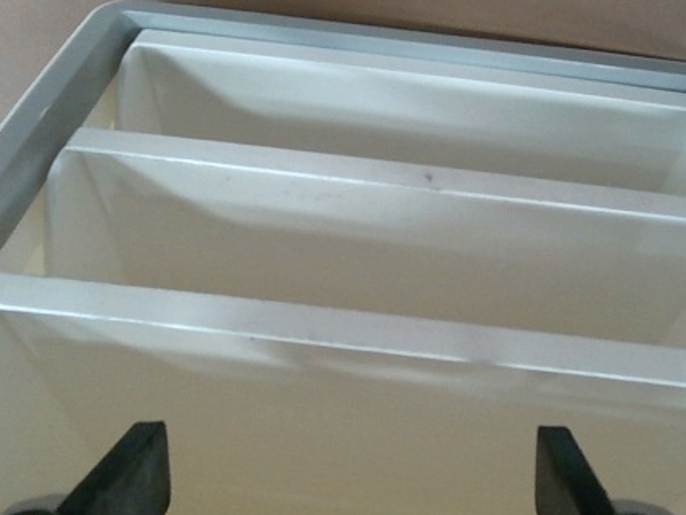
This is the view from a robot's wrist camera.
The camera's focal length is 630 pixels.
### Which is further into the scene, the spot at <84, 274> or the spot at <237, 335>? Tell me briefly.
Looks like the spot at <84, 274>.

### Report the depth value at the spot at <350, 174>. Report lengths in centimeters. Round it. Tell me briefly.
The spot at <350, 174> sits about 22cm away.

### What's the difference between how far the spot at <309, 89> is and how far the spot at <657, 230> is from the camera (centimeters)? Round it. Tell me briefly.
by 6cm

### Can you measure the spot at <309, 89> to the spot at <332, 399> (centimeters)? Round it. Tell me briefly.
It's about 14cm.

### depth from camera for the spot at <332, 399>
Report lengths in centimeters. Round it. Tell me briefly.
19cm from the camera.

